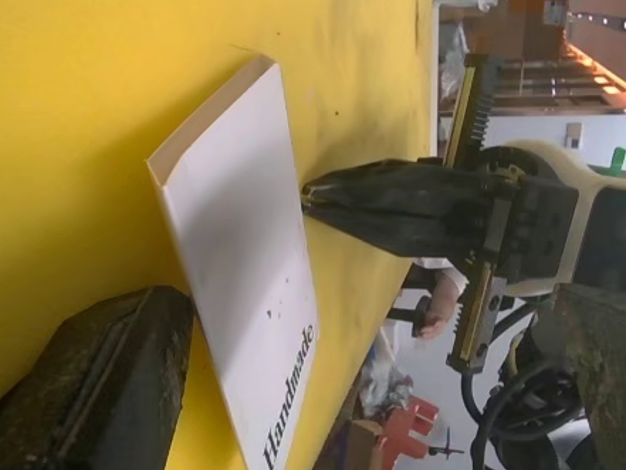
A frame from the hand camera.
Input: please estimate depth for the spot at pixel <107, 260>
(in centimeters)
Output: ~8.3cm.
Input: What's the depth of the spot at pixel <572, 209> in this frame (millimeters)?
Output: ~192mm.
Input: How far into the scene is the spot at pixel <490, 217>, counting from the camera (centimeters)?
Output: ~19.2cm.
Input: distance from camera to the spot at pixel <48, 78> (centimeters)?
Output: ~7.1cm.
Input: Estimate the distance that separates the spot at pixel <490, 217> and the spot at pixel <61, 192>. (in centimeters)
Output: ~15.1cm.
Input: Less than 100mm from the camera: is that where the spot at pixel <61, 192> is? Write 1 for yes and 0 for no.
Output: 1
